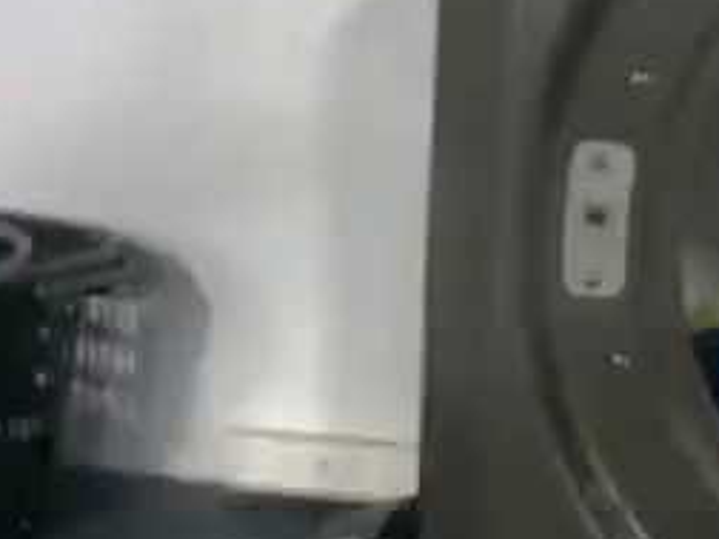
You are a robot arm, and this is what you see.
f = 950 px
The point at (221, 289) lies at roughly 0.08 m from the camera.
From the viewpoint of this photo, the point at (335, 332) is 0.08 m away.
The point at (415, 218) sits 0.07 m from the camera.
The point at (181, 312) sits 0.08 m from the camera.
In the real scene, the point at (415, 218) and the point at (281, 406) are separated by 0.02 m, point to point.
